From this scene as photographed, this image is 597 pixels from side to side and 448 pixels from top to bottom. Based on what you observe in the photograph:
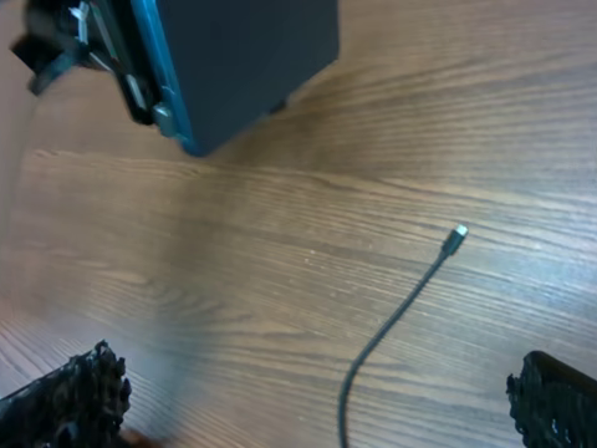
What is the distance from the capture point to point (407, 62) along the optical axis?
394 mm

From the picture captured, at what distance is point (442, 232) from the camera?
34.8 centimetres

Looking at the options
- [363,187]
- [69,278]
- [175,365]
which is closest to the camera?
[363,187]

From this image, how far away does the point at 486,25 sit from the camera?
0.355m

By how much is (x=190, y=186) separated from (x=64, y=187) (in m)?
0.320

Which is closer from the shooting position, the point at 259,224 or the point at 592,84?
the point at 592,84

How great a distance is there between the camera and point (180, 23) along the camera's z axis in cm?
16.0

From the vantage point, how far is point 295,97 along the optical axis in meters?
0.468

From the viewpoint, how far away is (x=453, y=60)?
1.206ft

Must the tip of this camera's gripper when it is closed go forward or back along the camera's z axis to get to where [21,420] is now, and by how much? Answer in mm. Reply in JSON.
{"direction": "back", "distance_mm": 28}

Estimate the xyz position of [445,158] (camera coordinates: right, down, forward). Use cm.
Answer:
(13.4, -5.9, 35.6)

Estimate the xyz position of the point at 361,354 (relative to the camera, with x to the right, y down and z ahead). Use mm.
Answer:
(59, 121, 371)

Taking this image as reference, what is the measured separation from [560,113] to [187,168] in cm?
43.4

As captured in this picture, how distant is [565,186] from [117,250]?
568mm

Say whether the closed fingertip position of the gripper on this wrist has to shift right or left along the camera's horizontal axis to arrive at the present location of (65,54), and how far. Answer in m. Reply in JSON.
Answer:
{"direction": "left", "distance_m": 0.155}

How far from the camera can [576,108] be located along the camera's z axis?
0.996 ft

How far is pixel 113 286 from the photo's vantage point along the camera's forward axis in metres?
0.597

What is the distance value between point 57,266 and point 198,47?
25.39 inches

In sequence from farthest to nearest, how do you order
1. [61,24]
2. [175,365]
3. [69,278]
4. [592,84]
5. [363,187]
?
[69,278] > [175,365] > [363,187] > [592,84] > [61,24]

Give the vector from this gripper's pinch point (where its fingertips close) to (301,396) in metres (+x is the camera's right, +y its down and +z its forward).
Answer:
(-0.003, 0.136, 0.304)

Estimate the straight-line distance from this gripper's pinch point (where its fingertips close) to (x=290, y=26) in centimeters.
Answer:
18.5

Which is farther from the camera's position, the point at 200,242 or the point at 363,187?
the point at 200,242

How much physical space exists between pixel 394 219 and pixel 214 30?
25.0cm

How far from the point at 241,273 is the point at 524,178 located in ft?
1.003

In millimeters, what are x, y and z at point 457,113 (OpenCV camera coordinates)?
(145, -100, 357)

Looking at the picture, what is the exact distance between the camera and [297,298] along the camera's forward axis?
421 millimetres

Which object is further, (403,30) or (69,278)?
(69,278)
